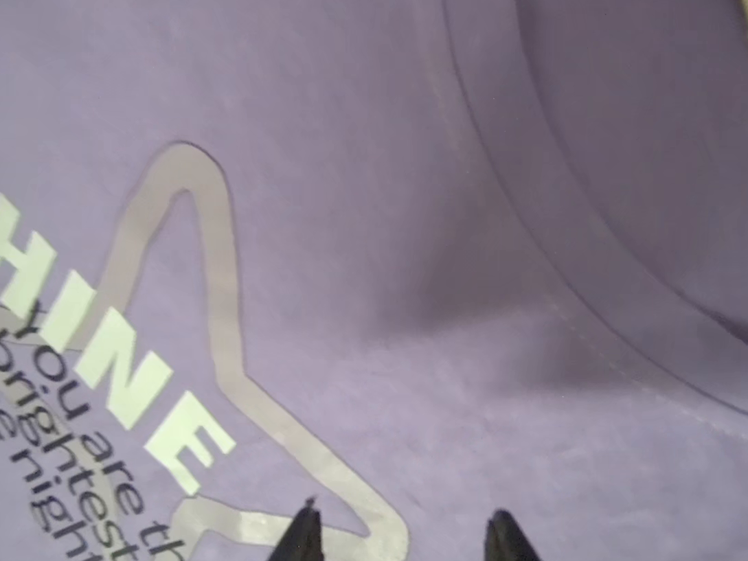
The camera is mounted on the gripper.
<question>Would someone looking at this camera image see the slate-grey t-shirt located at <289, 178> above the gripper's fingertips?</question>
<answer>Yes.</answer>
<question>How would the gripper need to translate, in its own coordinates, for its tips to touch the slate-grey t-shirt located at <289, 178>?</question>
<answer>1.1 inches to the left, 2.0 inches up and 2.3 inches forward.</answer>
